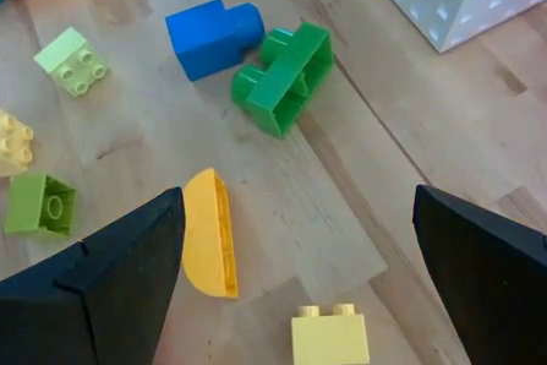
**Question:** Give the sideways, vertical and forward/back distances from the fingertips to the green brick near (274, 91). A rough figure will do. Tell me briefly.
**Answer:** 1 cm to the left, 0 cm up and 12 cm forward in the gripper frame.

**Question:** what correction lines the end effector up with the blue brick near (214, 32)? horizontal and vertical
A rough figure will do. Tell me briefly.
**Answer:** 5 cm to the left and 3 cm up, then it's aligned.

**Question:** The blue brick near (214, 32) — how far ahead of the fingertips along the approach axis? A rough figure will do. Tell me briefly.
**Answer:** 16 cm ahead.

